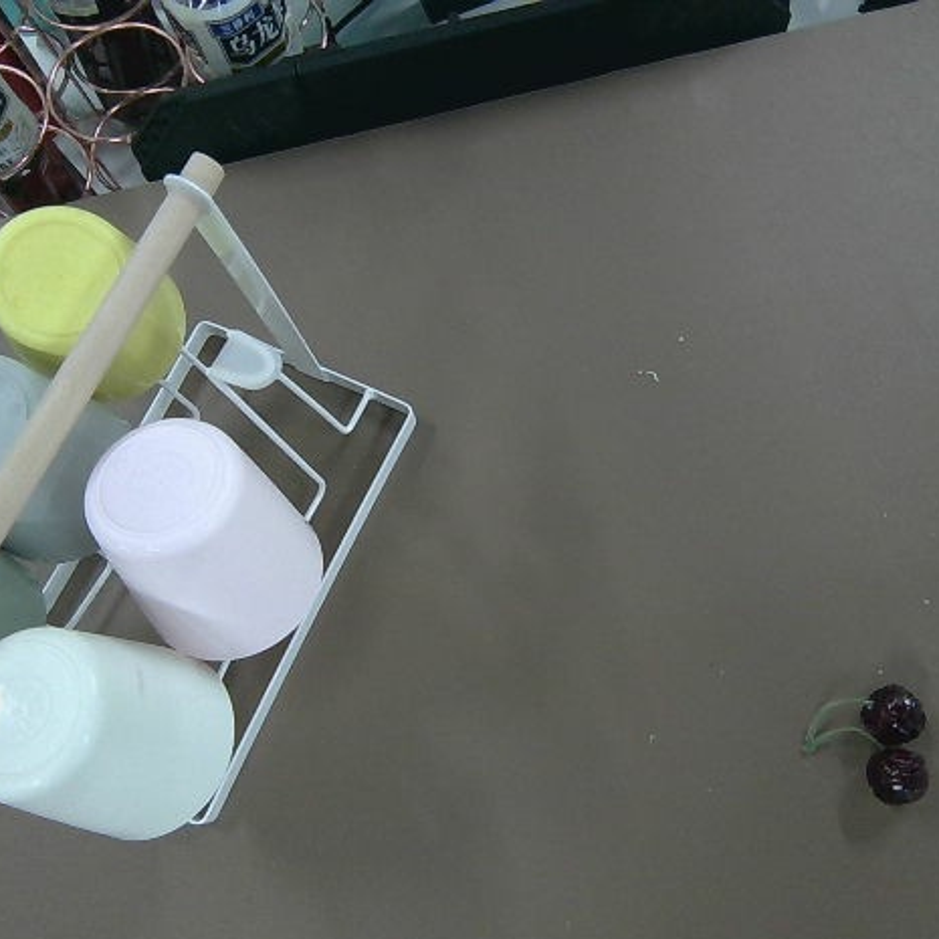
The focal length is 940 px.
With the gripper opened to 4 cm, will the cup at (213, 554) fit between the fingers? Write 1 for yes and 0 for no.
0
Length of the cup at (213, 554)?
around 9.8 cm
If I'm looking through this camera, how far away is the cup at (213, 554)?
It's about 32.6 cm away.
